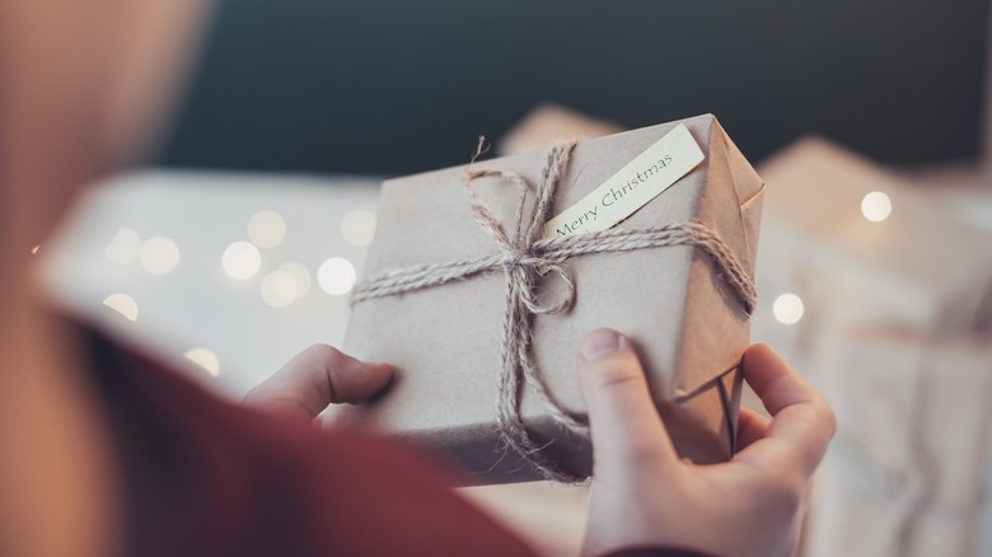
Measure the width of the gift tag at pixel (631, 186) from the image. (Unit: cm)
=> 1.7 centimeters
What's the camera's distance to the gift tag at pixel (631, 186)? (Unit: cm)
=> 48.3 centimeters
